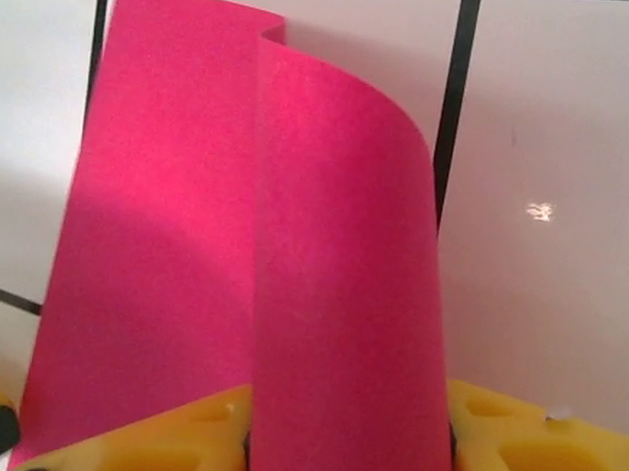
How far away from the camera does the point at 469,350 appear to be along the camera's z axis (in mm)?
119

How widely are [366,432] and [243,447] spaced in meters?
0.019

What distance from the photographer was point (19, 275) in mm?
177

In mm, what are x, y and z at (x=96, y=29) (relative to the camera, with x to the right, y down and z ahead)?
(-60, -56, 155)

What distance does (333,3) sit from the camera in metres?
0.124

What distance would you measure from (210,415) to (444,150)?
0.227 feet

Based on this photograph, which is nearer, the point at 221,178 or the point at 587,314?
the point at 587,314

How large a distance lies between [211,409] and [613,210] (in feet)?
0.260

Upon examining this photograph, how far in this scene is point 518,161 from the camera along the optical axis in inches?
4.35

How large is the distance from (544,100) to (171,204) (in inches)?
3.61

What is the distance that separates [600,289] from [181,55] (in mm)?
110

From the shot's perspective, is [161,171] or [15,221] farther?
[15,221]

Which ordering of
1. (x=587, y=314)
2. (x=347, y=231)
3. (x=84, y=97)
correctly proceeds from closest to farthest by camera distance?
(x=347, y=231) < (x=587, y=314) < (x=84, y=97)

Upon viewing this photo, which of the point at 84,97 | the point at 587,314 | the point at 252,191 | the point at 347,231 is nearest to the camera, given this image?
the point at 347,231

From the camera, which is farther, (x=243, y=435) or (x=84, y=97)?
(x=84, y=97)

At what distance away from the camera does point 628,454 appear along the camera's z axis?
0.214 ft

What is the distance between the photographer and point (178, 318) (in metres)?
0.149

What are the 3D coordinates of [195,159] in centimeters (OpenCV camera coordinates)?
(-2.9, -1.9, 14.3)

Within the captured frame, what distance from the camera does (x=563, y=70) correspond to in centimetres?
10.5

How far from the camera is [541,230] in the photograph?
0.110 meters

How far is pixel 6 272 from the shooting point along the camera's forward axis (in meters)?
0.179

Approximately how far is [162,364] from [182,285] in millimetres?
22

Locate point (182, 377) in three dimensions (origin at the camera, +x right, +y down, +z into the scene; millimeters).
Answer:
(-34, 36, 150)
